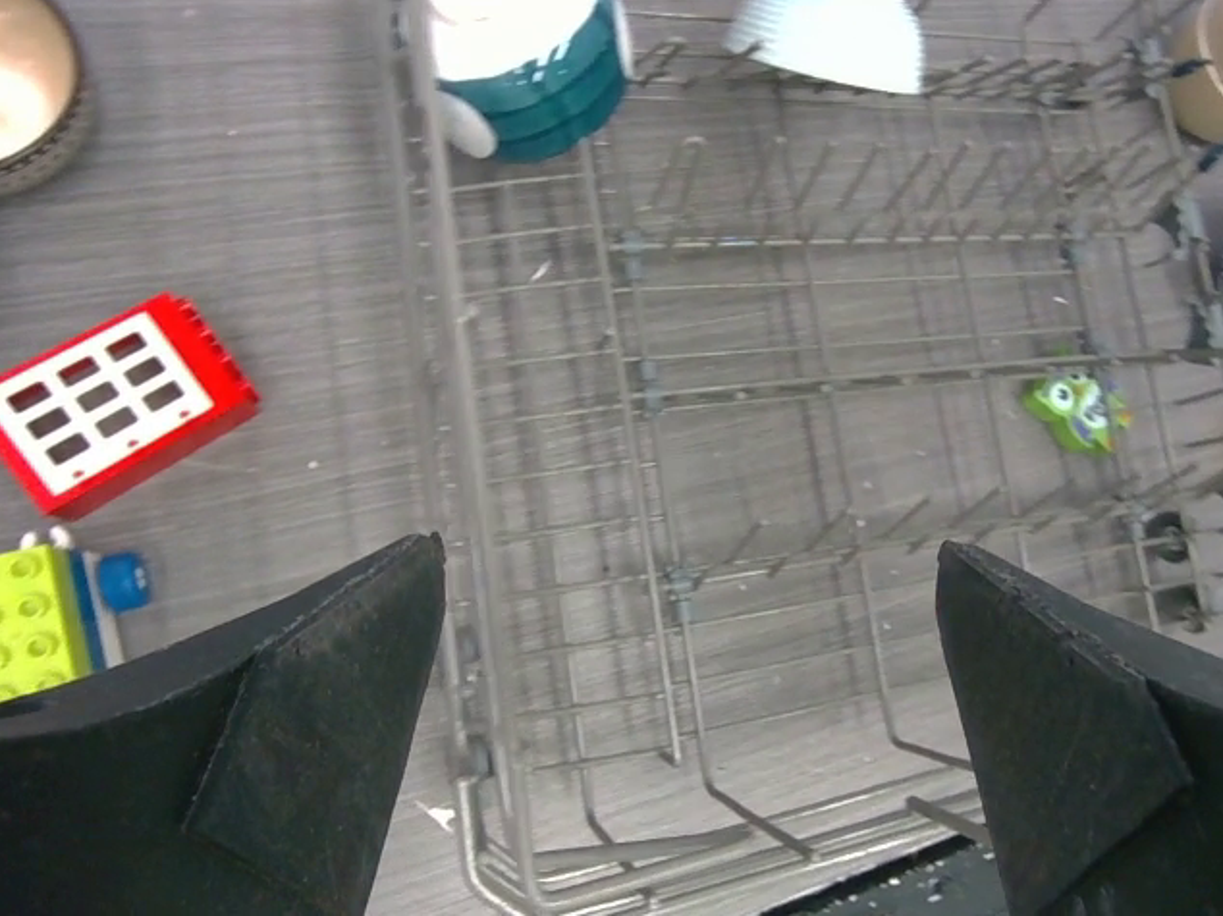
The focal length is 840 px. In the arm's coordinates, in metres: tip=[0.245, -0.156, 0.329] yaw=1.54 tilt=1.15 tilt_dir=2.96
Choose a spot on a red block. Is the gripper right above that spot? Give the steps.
Red block: at (105, 400)
Going straight down, the gripper lands at: (512, 633)
Gap right in the picture ~ -0.191 m
Gap up in the picture ~ 0.098 m
Picture right, in the arm's axes = (cos(yaw), sin(yaw)) = (cos(1.54), sin(1.54)) = (0.031, 1.000)
Picture up, in the arm's axes = (-sin(yaw), cos(yaw)) = (-1.000, 0.031)
Move = gap right * picture right + gap up * picture up = -0.191 * (0.031, 1.000) + 0.098 * (-1.000, 0.031) = (-0.104, -0.188) m
Target = tip + move = (0.245, -0.156) + (-0.104, -0.188) = (0.141, -0.344) m
Distance to move = sqrt((-0.104)**2 + (-0.188)**2) = 0.215 m
Lined up (within 0.02 m)? 0.215 >= 0.02, so no
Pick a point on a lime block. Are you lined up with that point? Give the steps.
Lime block: at (20, 608)
Going straight down, the gripper lands at: (512, 633)
Gap right in the picture ~ -0.196 m
Gap up in the picture ~ 0.003 m
Picture right, in the arm's axes = (cos(yaw), sin(yaw)) = (cos(1.54), sin(1.54)) = (0.031, 1.000)
Picture up, in the arm's axes = (-sin(yaw), cos(yaw)) = (-1.000, 0.031)
Move = gap right * picture right + gap up * picture up = -0.196 * (0.031, 1.000) + 0.003 * (-1.000, 0.031) = (-0.009, -0.196) m
Target = tip + move = (0.245, -0.156) + (-0.009, -0.196) = (0.236, -0.352) m
Distance to move = sqrt((-0.009)**2 + (-0.196)**2) = 0.196 m
Lined up (within 0.02 m)? 0.196 >= 0.02, so no
